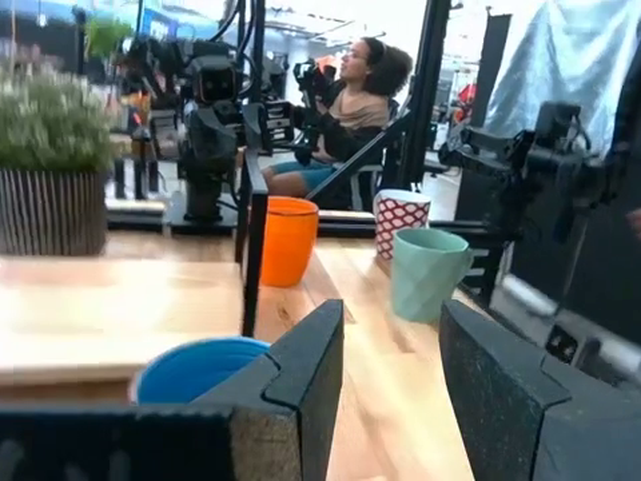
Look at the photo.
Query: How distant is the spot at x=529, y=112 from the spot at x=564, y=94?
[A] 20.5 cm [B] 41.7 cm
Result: [A] 20.5 cm
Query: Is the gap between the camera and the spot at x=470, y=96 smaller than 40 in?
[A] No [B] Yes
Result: [A] No
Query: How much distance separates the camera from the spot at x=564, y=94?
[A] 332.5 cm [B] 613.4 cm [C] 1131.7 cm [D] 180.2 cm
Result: [D] 180.2 cm
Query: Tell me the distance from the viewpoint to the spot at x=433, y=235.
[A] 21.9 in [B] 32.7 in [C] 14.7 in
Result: [A] 21.9 in
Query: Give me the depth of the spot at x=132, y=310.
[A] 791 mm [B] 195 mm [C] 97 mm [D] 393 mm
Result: [D] 393 mm
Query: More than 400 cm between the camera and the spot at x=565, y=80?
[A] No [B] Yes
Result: [A] No
